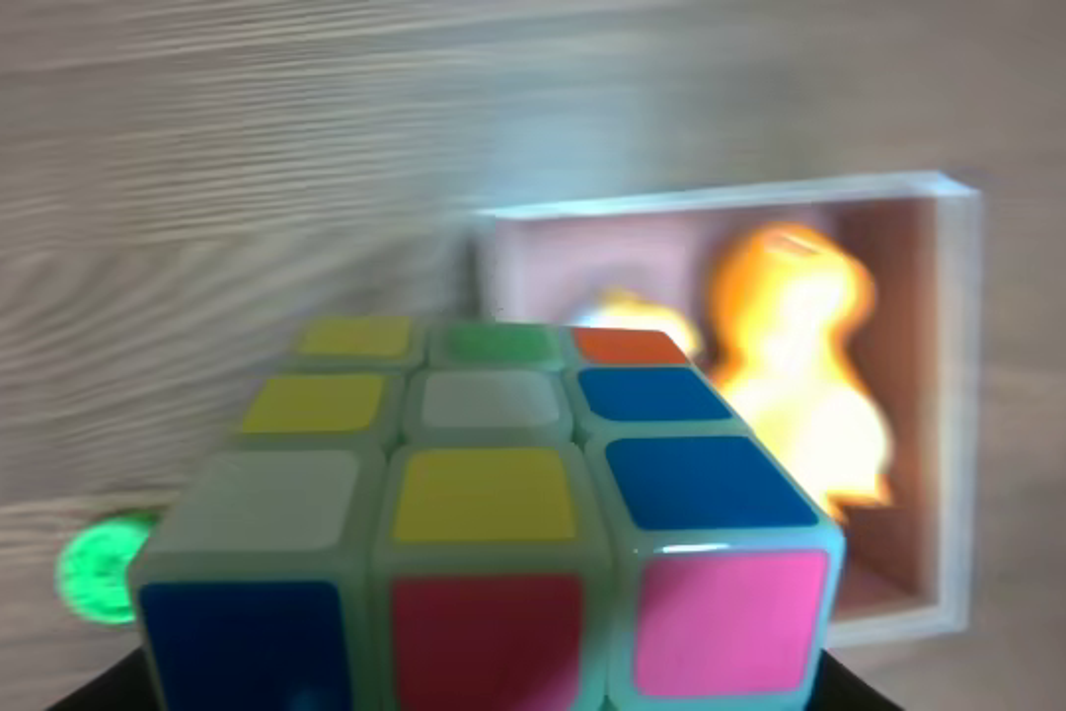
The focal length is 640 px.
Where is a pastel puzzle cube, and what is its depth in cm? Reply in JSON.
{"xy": [729, 544], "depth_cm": 5.4}
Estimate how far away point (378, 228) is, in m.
0.329
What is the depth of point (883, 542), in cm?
31.7
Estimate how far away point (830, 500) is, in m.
0.297
